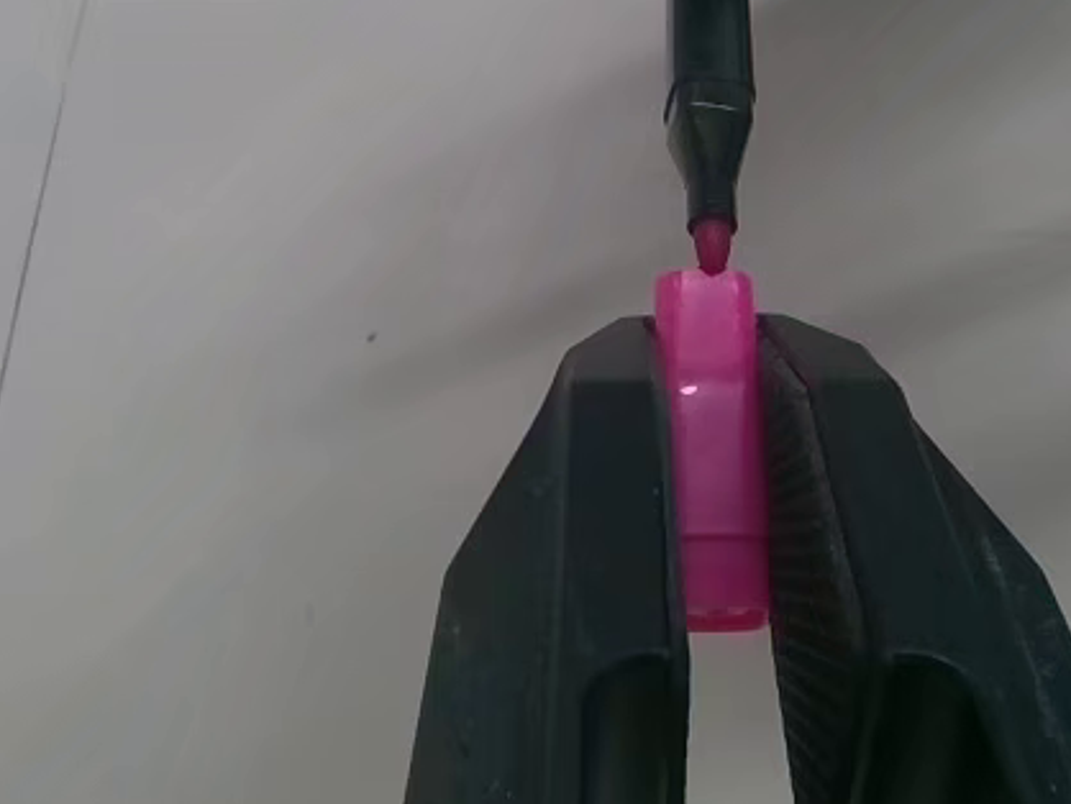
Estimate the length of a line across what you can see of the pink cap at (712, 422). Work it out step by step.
Actual span ≈ 3.2 cm
Edge pixels: (703, 271), (725, 632)
Span in the image = sqrt((725 - 703)^2 + (632 - 271)^2) = 362 px
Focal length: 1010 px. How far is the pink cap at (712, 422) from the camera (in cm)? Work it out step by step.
Distance from the camera = focal length * actual span / span in the image = 1010 * 3.2 / 362 = 8.9 cm
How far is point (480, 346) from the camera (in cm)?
22.6
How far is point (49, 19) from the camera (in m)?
0.45
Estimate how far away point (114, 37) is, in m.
0.41
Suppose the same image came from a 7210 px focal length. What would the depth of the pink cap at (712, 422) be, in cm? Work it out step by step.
Distance from the camera = focal length * actual span / span in the image = 7210 * 3.2 / 362 = 63.7 cm
